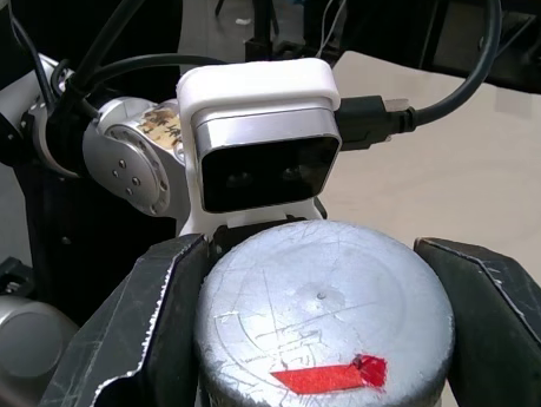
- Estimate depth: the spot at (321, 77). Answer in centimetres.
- 13.4 cm.
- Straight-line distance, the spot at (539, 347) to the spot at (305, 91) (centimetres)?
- 9.1 cm.
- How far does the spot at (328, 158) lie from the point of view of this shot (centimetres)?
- 14.2 cm.
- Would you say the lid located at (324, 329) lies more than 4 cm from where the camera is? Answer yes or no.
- Yes.
